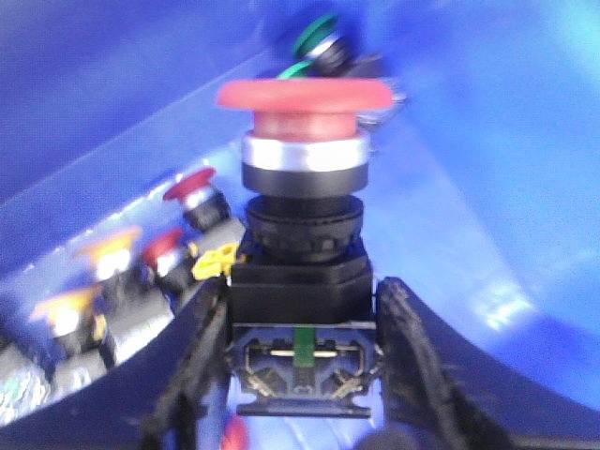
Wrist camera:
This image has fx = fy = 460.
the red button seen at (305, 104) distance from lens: 0.087 m.
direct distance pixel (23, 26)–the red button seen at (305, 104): 0.175 m.
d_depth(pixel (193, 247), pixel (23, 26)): 0.075 m.
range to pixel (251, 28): 0.305 m.
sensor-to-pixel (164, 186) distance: 0.322 m.
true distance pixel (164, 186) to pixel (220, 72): 0.090 m.
